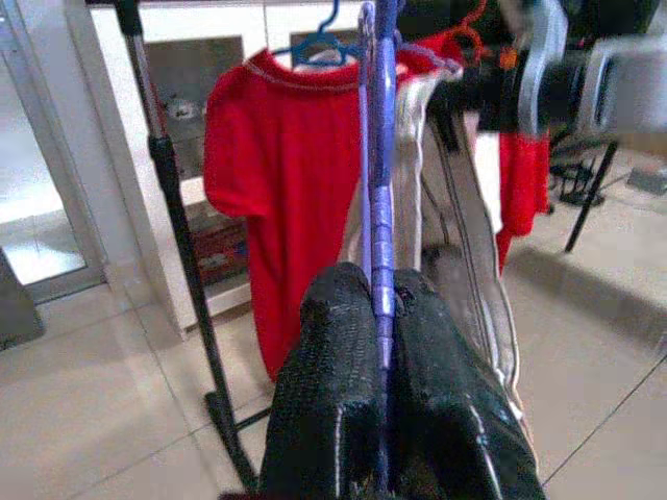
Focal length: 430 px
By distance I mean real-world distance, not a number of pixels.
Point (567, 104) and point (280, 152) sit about 45.3 centimeters from each other.
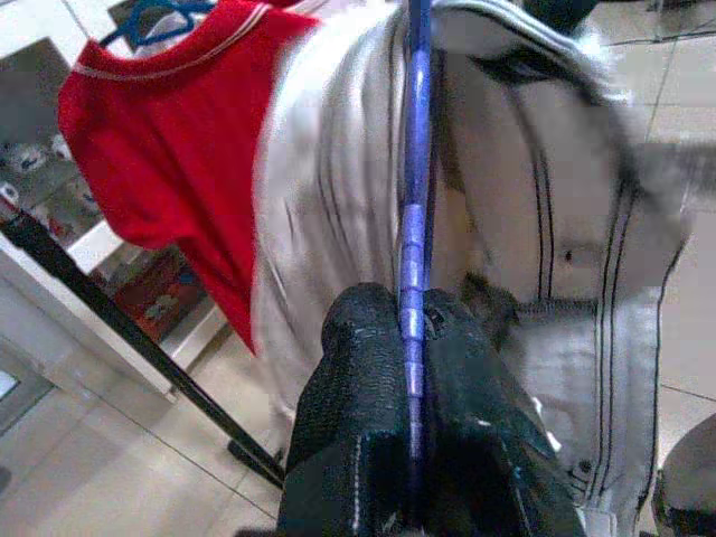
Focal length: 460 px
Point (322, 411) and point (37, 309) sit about 125.4 centimeters from each other.
